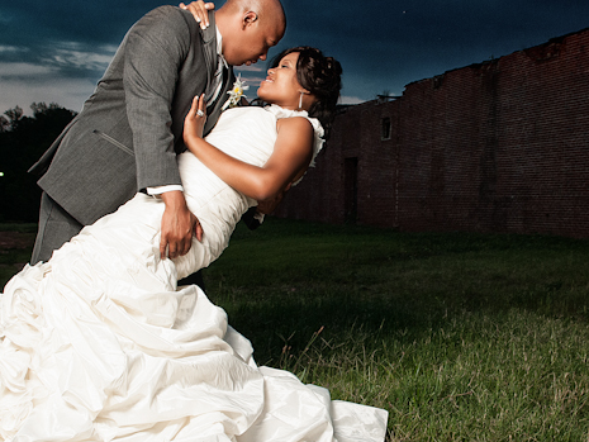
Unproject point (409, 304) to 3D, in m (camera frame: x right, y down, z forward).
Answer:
(1.20, 0.86, 6.42)

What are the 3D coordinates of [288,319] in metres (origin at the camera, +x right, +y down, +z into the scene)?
(-0.04, 0.79, 5.04)

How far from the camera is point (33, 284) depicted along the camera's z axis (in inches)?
94.1

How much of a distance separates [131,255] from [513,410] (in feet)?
5.99

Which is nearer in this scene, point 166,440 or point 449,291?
point 166,440

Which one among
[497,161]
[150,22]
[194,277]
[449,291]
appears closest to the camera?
[150,22]

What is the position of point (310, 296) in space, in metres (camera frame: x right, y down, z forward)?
(0.19, 0.83, 6.91)

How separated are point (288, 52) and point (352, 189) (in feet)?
88.7

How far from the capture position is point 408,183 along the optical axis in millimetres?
24357

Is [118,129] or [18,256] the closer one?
[118,129]

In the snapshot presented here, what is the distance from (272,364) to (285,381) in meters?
1.31

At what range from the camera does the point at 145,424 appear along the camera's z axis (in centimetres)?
208

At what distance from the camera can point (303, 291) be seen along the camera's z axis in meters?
8.25

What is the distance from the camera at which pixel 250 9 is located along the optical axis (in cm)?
265

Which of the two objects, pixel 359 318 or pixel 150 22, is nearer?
pixel 150 22

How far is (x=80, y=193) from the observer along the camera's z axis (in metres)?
2.66

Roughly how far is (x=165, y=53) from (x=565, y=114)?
16.2 meters

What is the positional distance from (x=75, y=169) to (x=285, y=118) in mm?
878

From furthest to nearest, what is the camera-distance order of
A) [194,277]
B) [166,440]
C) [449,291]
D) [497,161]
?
[497,161]
[449,291]
[194,277]
[166,440]

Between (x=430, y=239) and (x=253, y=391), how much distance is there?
49.9ft

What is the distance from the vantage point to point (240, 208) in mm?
2531

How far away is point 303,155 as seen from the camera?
2.51 metres

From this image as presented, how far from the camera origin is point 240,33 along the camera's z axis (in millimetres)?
2679
